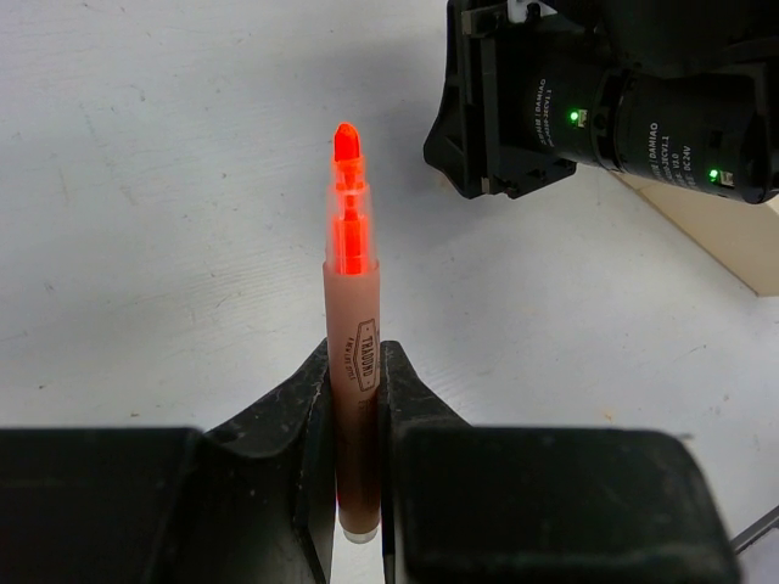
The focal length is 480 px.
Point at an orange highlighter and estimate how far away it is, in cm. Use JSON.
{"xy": [351, 329], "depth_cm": 9.6}
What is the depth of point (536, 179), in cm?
25.8
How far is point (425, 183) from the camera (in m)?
0.331
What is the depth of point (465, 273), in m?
0.334
